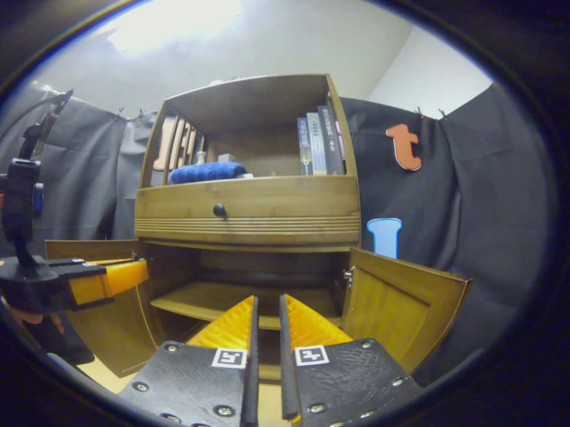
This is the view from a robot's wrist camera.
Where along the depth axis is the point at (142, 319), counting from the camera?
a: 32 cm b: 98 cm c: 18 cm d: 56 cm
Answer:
a
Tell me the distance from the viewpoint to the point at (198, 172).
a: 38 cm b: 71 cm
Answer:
a
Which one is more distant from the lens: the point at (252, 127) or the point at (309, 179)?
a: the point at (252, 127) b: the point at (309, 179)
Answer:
a
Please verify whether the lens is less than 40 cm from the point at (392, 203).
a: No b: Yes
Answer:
a
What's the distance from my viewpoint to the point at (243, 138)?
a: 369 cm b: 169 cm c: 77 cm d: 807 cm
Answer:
c
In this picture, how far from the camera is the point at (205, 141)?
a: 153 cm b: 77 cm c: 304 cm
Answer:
b
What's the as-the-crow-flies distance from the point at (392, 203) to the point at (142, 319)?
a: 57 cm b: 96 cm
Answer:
b
